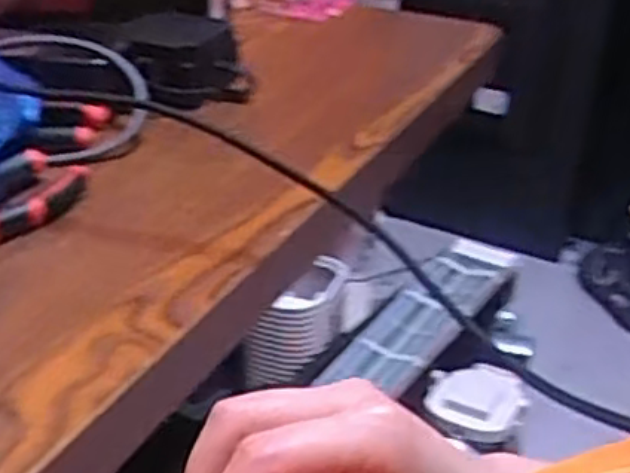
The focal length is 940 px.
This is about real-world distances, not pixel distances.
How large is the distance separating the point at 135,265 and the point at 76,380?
103 millimetres

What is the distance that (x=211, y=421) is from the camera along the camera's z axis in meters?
0.291

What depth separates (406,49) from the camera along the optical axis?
0.820 meters

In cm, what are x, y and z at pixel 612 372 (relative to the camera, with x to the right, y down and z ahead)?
(46.9, 21.4, 146.3)

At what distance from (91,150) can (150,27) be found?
4.81 inches

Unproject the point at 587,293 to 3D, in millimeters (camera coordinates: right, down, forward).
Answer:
(457, 96, 1561)

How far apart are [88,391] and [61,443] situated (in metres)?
0.032

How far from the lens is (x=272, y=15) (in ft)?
2.731

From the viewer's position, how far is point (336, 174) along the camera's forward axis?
0.604 meters

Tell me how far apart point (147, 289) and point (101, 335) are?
4.4 centimetres

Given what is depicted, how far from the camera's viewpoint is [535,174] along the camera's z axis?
181.0cm

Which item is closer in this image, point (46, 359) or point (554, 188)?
point (46, 359)

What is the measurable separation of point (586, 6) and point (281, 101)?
3.342 feet

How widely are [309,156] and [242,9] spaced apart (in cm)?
24.7

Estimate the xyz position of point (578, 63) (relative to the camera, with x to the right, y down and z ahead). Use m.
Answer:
(0.468, -0.307, 1.660)

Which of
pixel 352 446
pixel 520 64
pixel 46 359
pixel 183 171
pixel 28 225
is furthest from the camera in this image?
pixel 520 64

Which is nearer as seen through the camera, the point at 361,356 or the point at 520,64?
the point at 361,356

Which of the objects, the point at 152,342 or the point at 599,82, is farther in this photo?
the point at 599,82

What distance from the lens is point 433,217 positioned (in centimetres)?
172.0

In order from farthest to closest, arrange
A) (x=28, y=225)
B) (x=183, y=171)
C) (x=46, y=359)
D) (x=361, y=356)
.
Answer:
(x=361, y=356) > (x=183, y=171) > (x=28, y=225) > (x=46, y=359)

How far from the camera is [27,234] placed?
0.551m

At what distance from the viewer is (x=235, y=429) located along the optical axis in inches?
11.21

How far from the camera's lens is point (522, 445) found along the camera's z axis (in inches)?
49.33
